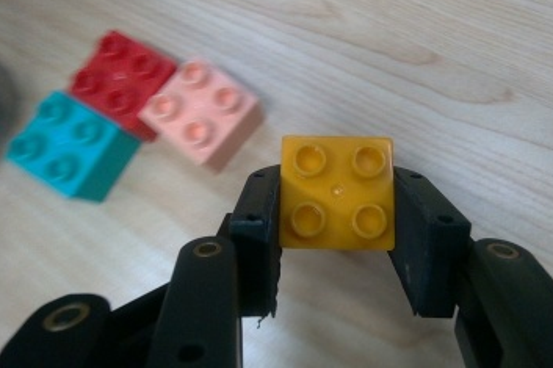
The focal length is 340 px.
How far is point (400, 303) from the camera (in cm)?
12.6
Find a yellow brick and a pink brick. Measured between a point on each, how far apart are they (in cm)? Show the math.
Yellow brick: pixel (336, 168), depth ≈ 9.5 cm
Pink brick: pixel (202, 113), depth ≈ 12.4 cm
Gap across the image ≈ 5.0 cm
Depth gap = 12.4 − 9.5 = 2.9 cm
Total distance = √(gap across the image² + depth gap²) = √(5.0² + 2.9²) = 5.8 cm
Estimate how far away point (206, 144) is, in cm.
12.2
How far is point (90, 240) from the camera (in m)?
0.137
